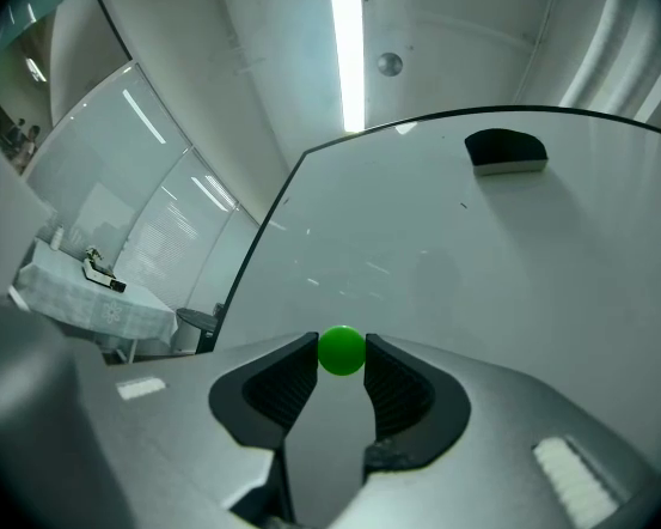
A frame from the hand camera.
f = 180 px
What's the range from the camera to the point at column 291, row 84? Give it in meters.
1.49
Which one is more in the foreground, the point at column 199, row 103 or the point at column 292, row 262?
point at column 292, row 262
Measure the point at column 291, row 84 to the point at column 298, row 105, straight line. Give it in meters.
0.29
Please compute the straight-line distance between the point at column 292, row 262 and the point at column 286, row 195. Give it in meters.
0.22
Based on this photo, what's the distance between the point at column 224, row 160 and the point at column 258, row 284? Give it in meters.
2.53
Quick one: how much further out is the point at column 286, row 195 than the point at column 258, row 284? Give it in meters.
0.09
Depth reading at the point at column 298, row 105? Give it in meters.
1.76
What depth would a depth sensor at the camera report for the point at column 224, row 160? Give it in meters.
2.00
